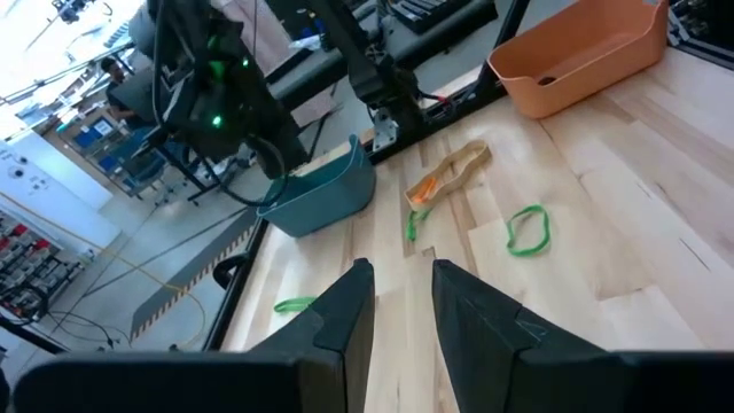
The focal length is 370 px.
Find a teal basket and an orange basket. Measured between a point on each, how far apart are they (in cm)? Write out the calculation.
Teal basket: pixel (327, 194), depth ~ 58.4 cm
Orange basket: pixel (600, 40), depth ~ 55.7 cm
Offset in the image plane ~ 47.6 cm
Depth offset = 58.4 - 55.7 = 2.7 cm
Total distance = sqrt(offset in the image plane**2 + depth offset**2) = sqrt(47.6**2 + 2.7**2) = 47.7 cm
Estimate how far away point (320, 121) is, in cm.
412.3
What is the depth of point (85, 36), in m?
4.742
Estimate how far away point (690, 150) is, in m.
0.350
